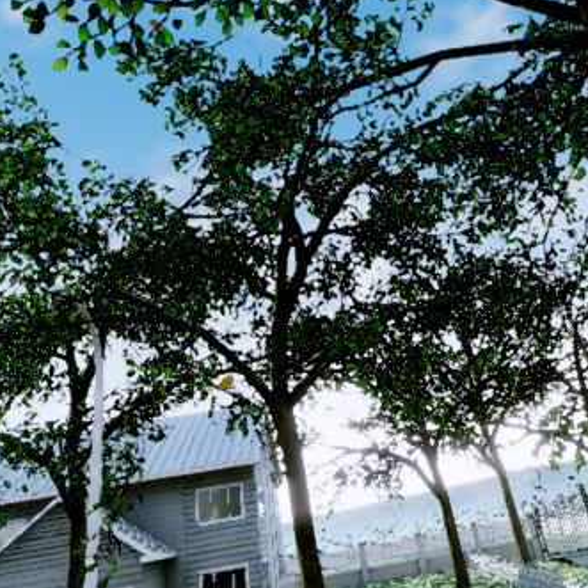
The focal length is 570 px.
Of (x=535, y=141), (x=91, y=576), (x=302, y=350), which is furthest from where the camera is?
(x=302, y=350)

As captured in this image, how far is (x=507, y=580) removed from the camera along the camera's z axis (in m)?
26.3

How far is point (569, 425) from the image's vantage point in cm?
661

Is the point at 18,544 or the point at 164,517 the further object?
the point at 164,517

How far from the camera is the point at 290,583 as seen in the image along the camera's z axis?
35.0m

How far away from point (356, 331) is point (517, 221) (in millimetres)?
3578

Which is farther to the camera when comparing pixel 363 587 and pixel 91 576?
pixel 363 587

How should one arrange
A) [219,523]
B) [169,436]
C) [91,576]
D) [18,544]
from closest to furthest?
[91,576] < [18,544] < [219,523] < [169,436]

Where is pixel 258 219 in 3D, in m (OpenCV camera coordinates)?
(-0.31, -0.73, 5.28)

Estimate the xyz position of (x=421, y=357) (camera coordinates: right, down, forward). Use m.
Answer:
(2.19, 1.00, 9.68)

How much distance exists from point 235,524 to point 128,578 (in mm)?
4647

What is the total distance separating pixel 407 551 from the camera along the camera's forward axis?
59.4 meters

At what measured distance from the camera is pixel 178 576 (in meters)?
24.9

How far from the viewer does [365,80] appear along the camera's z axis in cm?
742

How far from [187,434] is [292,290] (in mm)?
17003

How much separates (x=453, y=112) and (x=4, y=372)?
15.0 m

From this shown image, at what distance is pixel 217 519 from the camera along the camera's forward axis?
2548 centimetres

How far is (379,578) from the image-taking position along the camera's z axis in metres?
34.7

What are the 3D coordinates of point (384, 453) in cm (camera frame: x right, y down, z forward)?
(303, 499, 1911)

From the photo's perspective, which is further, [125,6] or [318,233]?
[318,233]

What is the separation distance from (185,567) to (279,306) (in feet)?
50.8

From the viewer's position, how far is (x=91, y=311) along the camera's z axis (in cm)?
1449

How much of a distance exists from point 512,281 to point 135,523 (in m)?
18.3
